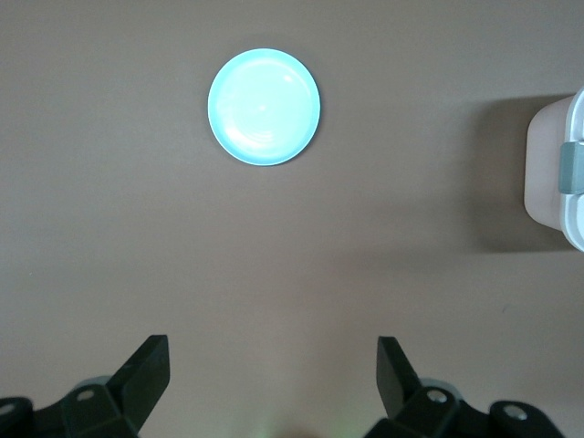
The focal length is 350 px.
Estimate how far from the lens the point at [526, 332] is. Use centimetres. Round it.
The camera is 63 centimetres from the point at [526, 332].
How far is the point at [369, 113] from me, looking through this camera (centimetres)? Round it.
I'd say 59 centimetres.
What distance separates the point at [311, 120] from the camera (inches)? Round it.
Close to 23 inches.
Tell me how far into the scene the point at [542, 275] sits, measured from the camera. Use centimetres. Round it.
61 centimetres.
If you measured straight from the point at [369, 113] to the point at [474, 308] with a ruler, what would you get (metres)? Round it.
Roughly 0.39 metres.
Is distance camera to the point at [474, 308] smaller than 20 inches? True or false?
false
